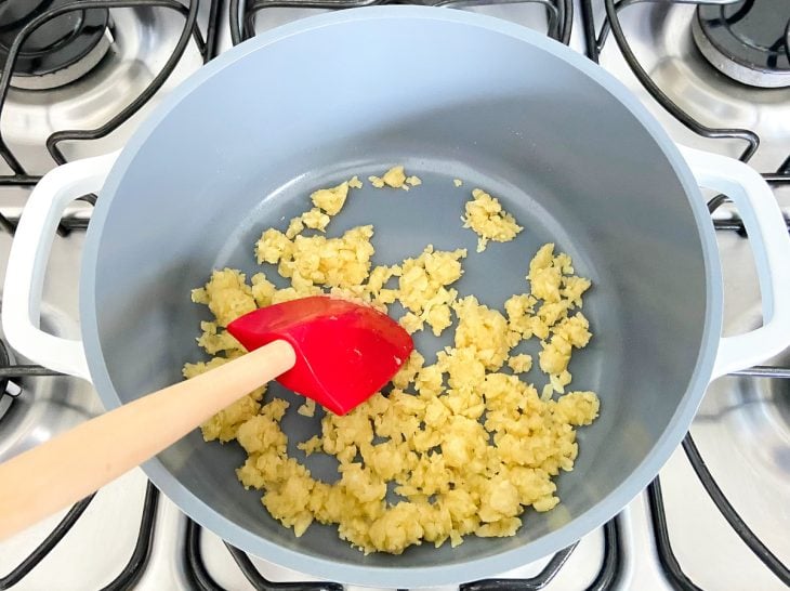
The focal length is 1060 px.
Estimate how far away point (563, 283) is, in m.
0.484
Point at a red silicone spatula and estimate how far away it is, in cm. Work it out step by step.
Location: (329, 347)
Edges: (229, 324), (400, 365)
Size in pixels = √((400 - 229)² + (365 - 324)²) = 176 px
Actual size ≈ 7.1 cm
Distance = focal length · actual size / size in pixels = 1060 · 7.1 / 176 = 42.8 cm
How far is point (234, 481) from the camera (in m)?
0.441
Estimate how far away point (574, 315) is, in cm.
47.8
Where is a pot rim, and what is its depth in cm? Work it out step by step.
Location: (477, 564)
Edges: (88, 235), (702, 395)
Size in pixels = √((702 - 88)² + (395 - 235)²) = 635 px
Actual size ≈ 22.3 cm
Distance = focal length · actual size / size in pixels = 1060 · 22.3 / 635 = 37.2 cm
